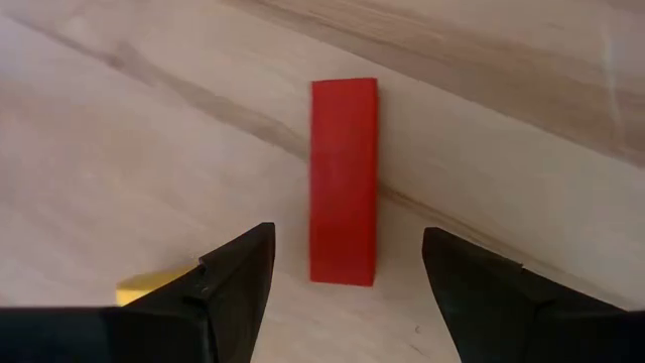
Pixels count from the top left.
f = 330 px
Is it point (473, 176) or point (59, 153) that's closer to the camera? Tell me briefly.

That would be point (473, 176).

Does point (352, 310) lie beyond 100 mm of the camera? True or false?

True.

Could you tell me how far apart point (170, 139) and point (127, 257) really are (millimetres)? Tell me briefly.

Straight line: 64 mm.

Tell me how far into the scene point (127, 257) sits, measured from the camera. [millimetres] Tell me briefly.

Approximately 163 mm.

Estimate the distance between the camera and point (284, 148). [millimetres] Tell me briefly.

I'd estimate 142 mm.

Could you estimate how far point (341, 126) is from the camera (millimetres)? Tell me briefly.

Its depth is about 121 mm.

